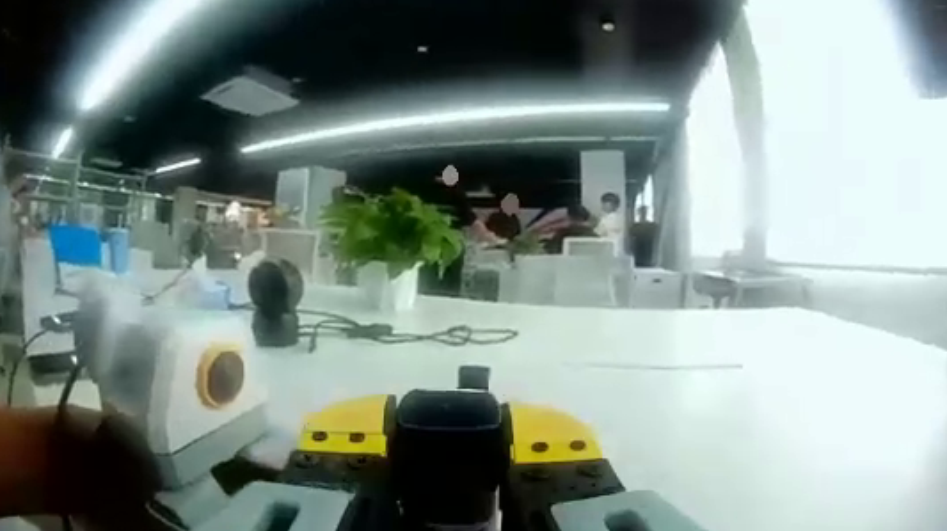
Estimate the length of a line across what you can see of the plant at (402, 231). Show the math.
Actual size ≈ 31.1 cm
Opposite edges: (332, 242), (450, 225)
Apparent size = √((450 - 332)² + (242 - 225)²) = 119 px
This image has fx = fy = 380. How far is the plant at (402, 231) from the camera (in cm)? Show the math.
Distance = focal length × actual size / apparent size = 380 × 31.1 / 119 = 99.3 cm
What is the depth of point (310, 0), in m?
2.298
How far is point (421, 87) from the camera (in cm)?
377.4
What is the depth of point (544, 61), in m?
3.257
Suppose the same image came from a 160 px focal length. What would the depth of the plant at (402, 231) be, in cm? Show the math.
Distance = focal length × actual size / apparent size = 160 × 31.1 / 119 = 41.8 cm
